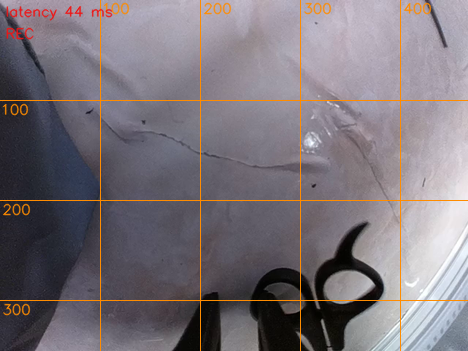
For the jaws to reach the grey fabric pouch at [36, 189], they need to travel 6.2 cm left, 5.5 cm up and 0.7 cm back.
